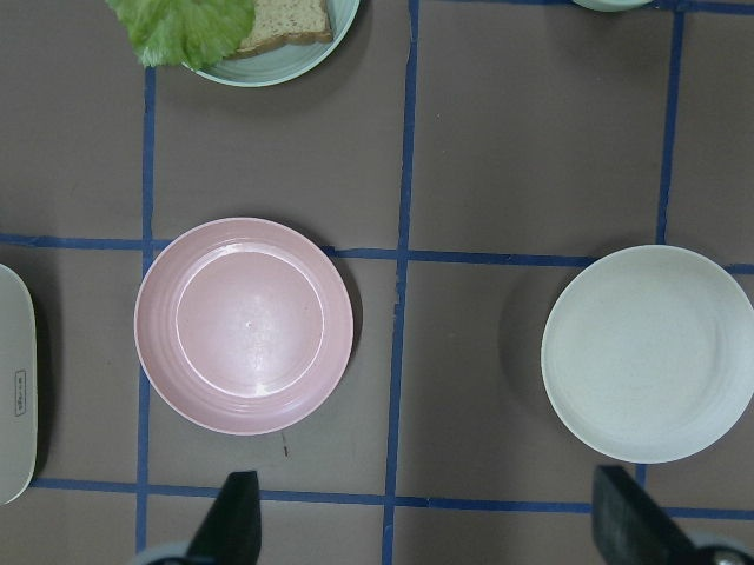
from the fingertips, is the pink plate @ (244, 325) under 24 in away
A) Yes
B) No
A)
